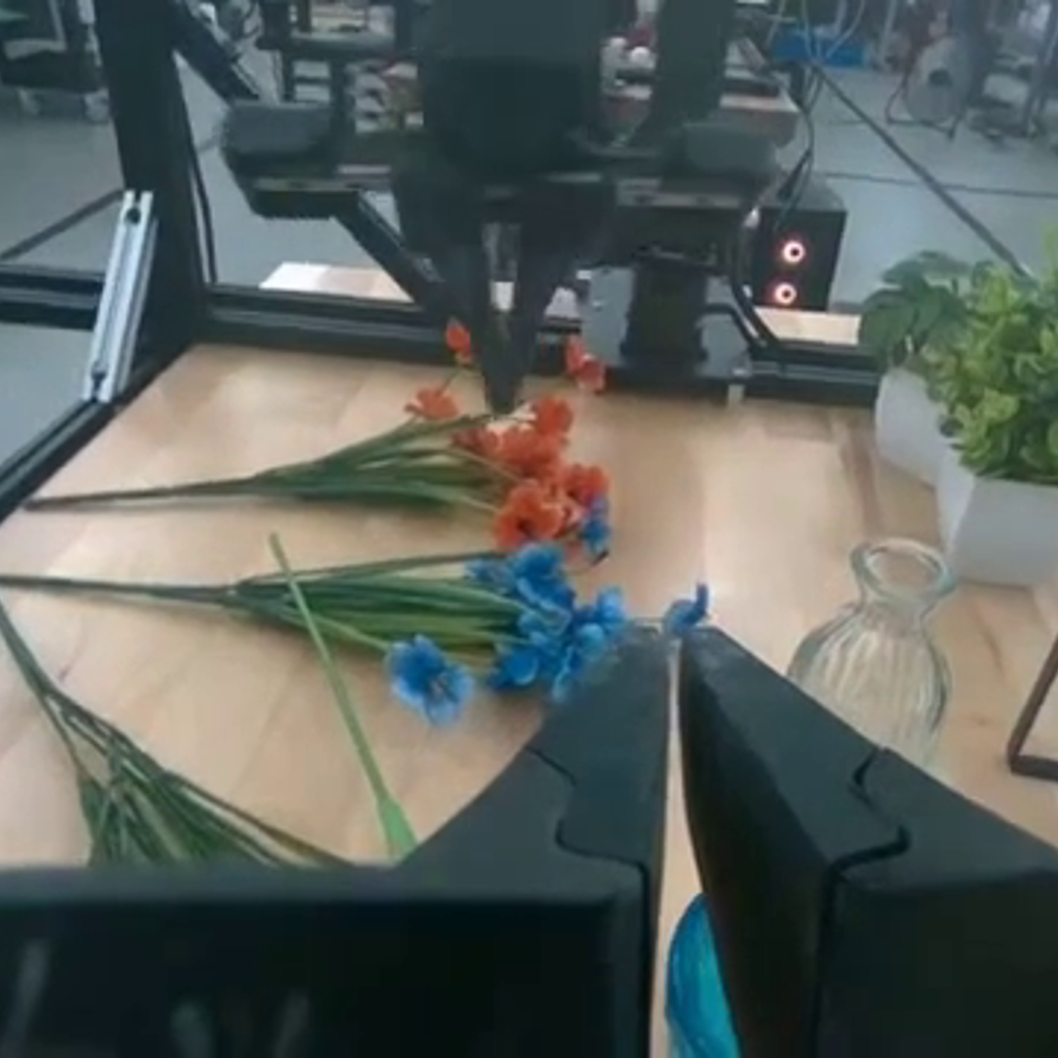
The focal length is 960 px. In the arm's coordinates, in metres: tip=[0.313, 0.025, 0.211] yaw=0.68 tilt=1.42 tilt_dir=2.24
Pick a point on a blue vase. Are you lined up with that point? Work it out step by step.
Blue vase: pixel (695, 988)
Going straight down, the gripper lands: below the image
Gap right in the image ≈ 0.028 m
Gap up in the image ≈ 0.069 m
Image right, in the arm's axes = (cos(yaw), sin(yaw)) = (cos(0.68), sin(0.68)) = (0.778, 0.629)
Image up, in the arm's axes = (-sin(yaw), cos(yaw)) = (-0.629, 0.778)
Move = gap right · image right + gap up · image up = 0.028 · (0.778, 0.629) + 0.069 · (-0.629, 0.778) = (-0.022, 0.071) m
Goal = tip + move = (0.313, 0.025) + (-0.022, 0.071) = (0.291, 0.096) m
Length of the move = √((-0.022)² + 0.071²) = 0.074 m
Lined up (within 0.02 m)? 0.074 ≥ 0.02, so no
